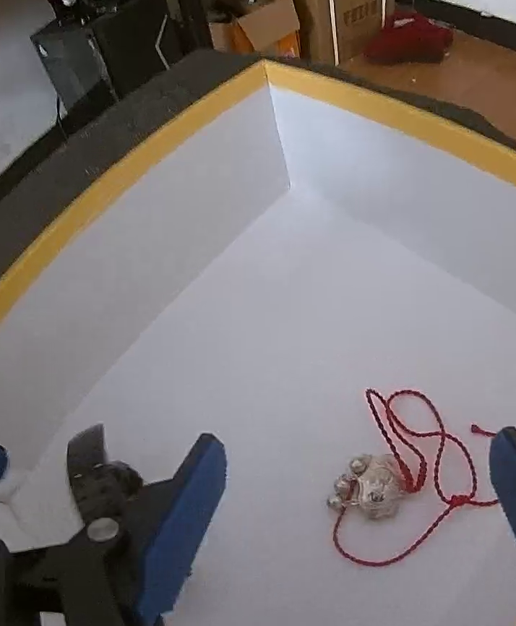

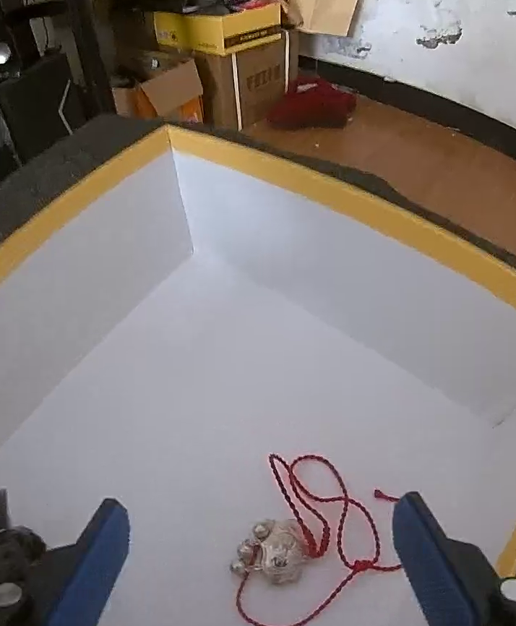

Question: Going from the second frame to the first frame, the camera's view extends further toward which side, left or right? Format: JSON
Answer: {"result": "left"}

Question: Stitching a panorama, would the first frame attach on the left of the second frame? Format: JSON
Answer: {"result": "yes"}

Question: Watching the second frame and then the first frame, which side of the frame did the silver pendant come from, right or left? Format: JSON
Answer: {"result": "left"}

